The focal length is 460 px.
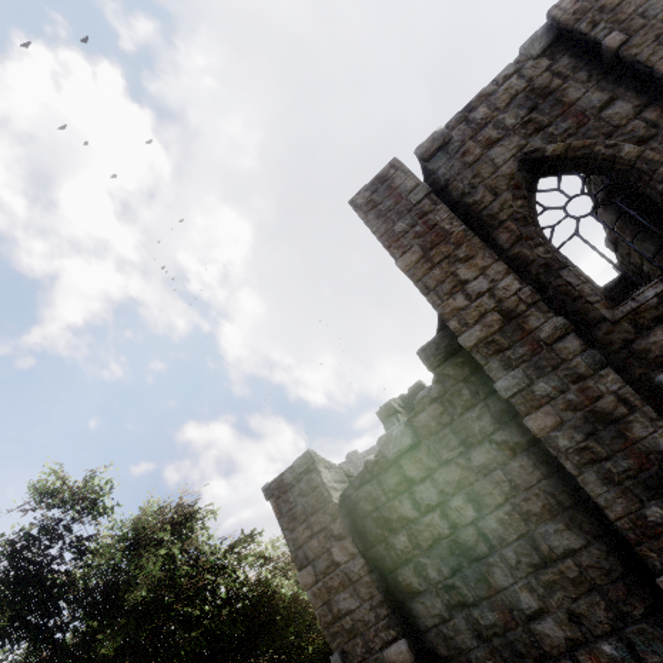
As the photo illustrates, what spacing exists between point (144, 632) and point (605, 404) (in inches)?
368

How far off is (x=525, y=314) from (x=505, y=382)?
3.68 ft

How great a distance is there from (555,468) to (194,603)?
7431 millimetres

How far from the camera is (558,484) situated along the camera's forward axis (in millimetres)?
6703

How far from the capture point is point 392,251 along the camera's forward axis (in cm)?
897

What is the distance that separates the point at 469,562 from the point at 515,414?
93.5 inches

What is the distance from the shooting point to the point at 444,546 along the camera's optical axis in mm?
7187

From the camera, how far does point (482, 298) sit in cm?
776

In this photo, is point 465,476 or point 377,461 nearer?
point 465,476

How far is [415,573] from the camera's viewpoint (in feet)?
23.9

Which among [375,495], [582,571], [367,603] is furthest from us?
[375,495]

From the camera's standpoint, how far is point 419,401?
8.15 metres

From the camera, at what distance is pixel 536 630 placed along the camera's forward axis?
631 centimetres

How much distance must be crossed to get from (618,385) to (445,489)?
289 cm

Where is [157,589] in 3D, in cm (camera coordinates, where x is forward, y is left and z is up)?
(862, 348, -519)

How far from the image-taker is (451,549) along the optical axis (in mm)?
7127

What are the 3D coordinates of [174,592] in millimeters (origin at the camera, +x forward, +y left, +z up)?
(9253, 3362, -5611)

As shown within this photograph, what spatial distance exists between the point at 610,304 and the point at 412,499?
4290 mm

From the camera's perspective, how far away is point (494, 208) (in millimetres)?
8526

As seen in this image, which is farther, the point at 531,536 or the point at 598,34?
the point at 598,34

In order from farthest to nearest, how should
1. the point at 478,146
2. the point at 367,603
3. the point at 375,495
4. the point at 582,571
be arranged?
the point at 478,146, the point at 375,495, the point at 367,603, the point at 582,571

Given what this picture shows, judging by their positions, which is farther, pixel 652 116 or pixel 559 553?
pixel 652 116

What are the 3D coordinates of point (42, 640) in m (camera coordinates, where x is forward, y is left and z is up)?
(9.98, 6.90, -7.40)
